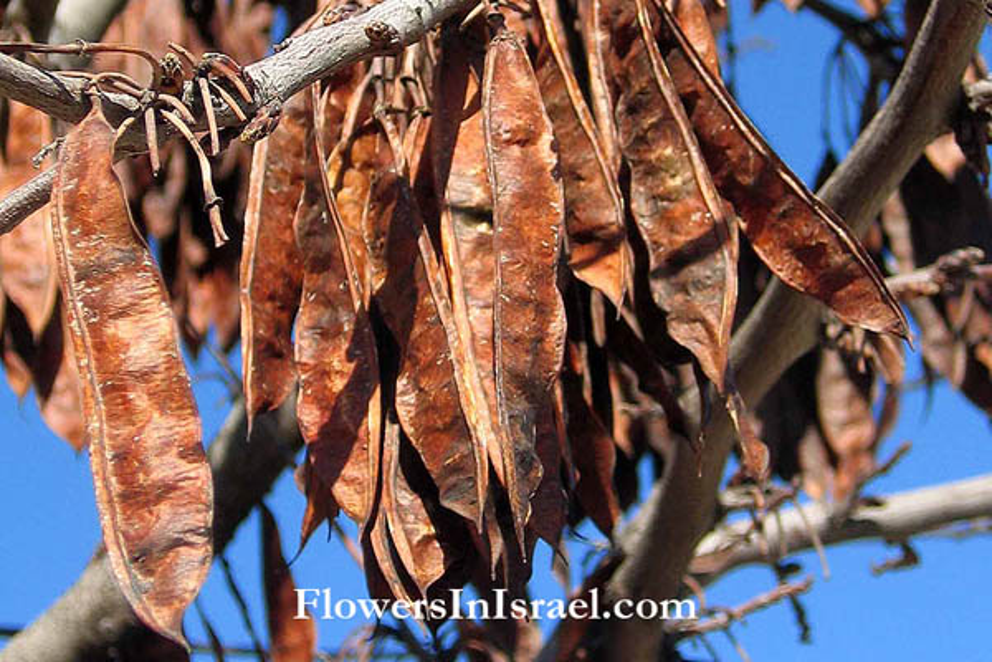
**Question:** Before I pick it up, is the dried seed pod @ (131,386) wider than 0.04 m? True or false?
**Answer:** False.

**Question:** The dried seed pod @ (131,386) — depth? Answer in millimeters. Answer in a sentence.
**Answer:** Relative to the camera, the dried seed pod @ (131,386) sits at a depth of 380 mm.

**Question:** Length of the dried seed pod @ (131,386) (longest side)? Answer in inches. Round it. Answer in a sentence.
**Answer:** The estimated length of the dried seed pod @ (131,386) is 3 in.

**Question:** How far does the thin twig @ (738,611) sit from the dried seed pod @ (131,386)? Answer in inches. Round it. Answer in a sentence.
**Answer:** Measured in 3D, the distance from the dried seed pod @ (131,386) to the thin twig @ (738,611) is 12 in.

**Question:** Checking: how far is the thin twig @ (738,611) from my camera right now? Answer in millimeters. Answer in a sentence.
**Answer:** Looking through the camera, the thin twig @ (738,611) is about 643 mm away.

